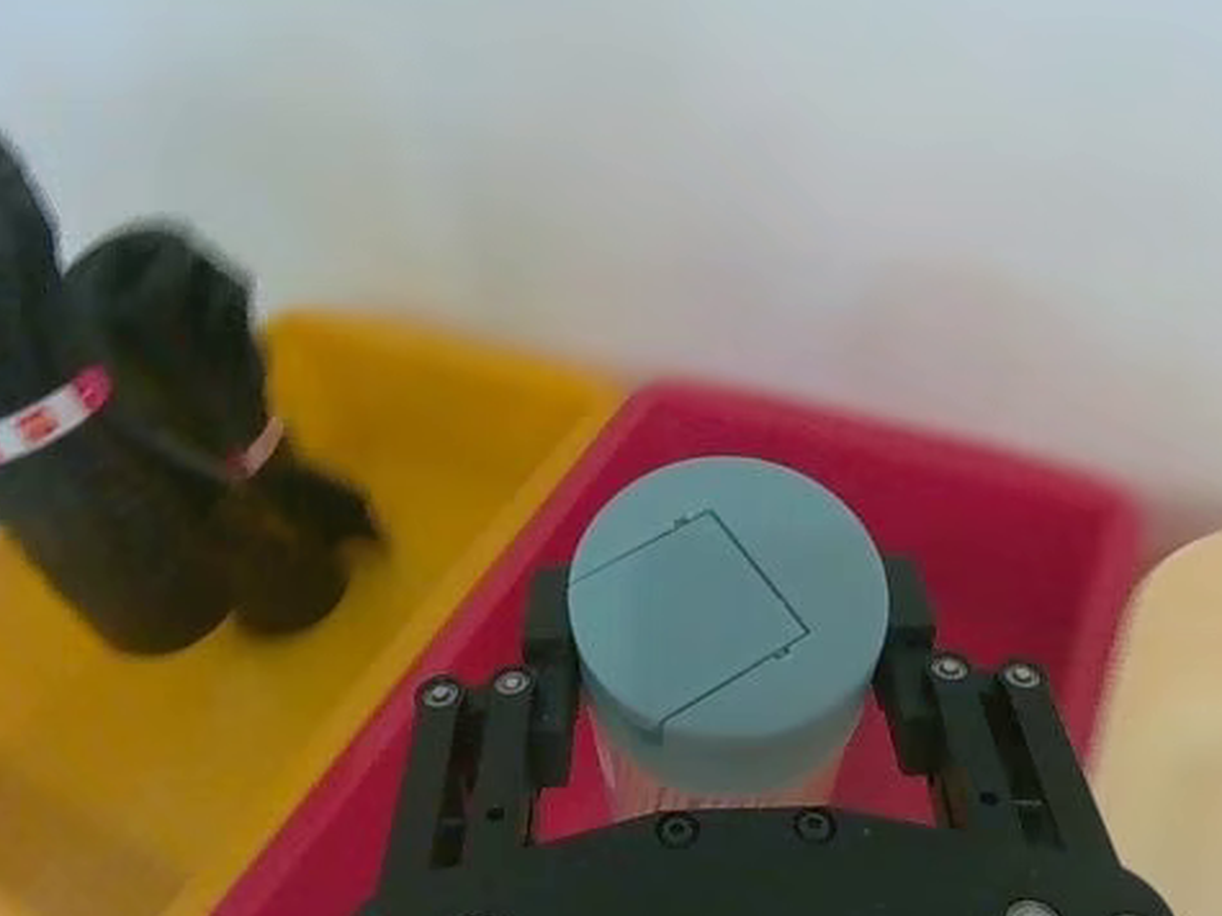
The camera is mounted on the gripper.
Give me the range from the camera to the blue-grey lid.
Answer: 6.4 inches.
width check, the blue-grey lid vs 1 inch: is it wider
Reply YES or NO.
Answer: YES.
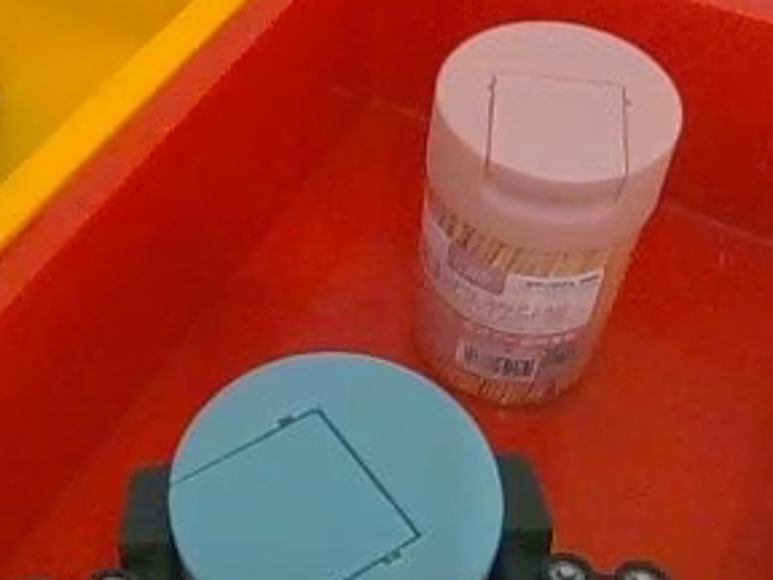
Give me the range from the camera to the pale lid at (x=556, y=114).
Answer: 8.3 inches.
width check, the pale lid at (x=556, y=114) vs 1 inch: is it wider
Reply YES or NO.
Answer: YES.
